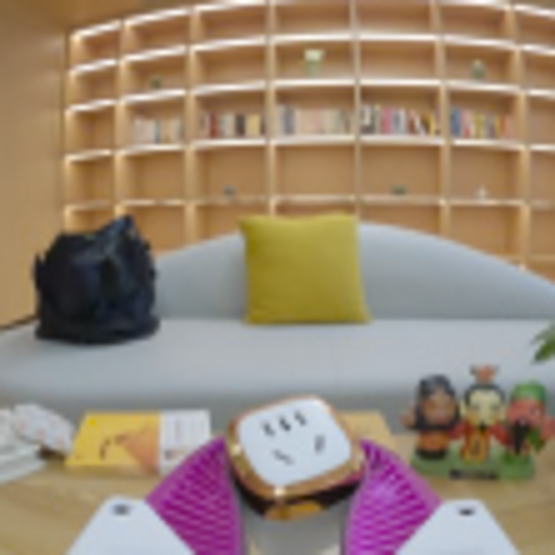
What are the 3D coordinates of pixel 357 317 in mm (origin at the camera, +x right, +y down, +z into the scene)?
(260, 131, 1407)

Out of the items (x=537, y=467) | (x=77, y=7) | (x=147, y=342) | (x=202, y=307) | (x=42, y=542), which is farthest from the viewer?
(x=77, y=7)

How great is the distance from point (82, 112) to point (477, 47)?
2.927m

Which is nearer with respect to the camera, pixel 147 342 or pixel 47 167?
pixel 147 342

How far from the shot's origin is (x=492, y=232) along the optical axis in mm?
2824

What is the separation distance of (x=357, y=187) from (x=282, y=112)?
2.382ft

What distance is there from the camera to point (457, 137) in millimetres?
2675

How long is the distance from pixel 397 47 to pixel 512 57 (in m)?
0.832

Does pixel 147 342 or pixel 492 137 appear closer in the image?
pixel 147 342

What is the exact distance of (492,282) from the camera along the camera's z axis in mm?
1440

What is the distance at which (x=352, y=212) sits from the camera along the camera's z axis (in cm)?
284.9

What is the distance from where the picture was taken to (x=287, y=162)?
289.9 centimetres

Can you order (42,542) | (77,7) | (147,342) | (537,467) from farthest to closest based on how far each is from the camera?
(77,7), (147,342), (537,467), (42,542)

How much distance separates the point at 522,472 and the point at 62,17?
11.464ft

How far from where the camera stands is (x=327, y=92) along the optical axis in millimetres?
2780

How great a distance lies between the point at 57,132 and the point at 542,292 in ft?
10.413

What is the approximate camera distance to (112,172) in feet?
10.262

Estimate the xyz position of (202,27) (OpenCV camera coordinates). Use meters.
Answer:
(-0.558, -1.789, 2.748)

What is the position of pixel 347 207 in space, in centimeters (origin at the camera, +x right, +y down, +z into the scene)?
(46.3, -46.5, 285.8)

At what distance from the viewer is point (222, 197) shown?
289.3cm

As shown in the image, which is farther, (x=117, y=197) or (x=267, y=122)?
(x=117, y=197)

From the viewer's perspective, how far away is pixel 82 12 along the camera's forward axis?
8.124ft

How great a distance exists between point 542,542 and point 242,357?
2.788 ft
